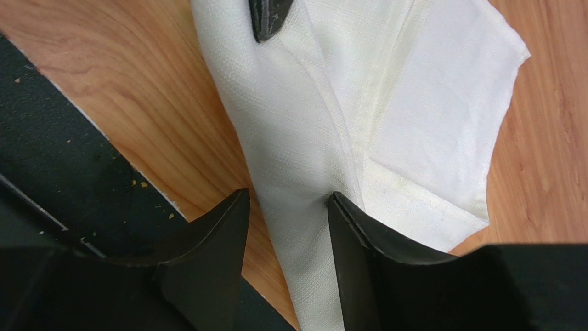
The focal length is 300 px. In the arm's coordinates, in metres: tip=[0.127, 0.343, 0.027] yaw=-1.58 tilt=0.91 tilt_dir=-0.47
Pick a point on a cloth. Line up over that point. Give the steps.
Cloth: at (366, 98)
Going straight down, the gripper lands at: (289, 198)
Error right in the picture: about 0.063 m
Error up in the picture: about 0.056 m
Picture right, in the arm's axes = (cos(yaw), sin(yaw)) = (cos(-1.58), sin(-1.58)) = (-0.009, -1.000)
Picture up, in the arm's axes = (-sin(yaw), cos(yaw)) = (1.000, -0.009)
Move = error right * picture right + error up * picture up = 0.063 * (-0.009, -1.000) + 0.056 * (1.000, -0.009) = (0.055, -0.064) m
Goal = tip + move = (0.127, 0.343) + (0.055, -0.064) = (0.182, 0.279) m
Length of the move = sqrt(0.055^2 + (-0.064)^2) = 0.084 m
Lined up before the move (within 0.02 m)? 0.084 >= 0.02, so no
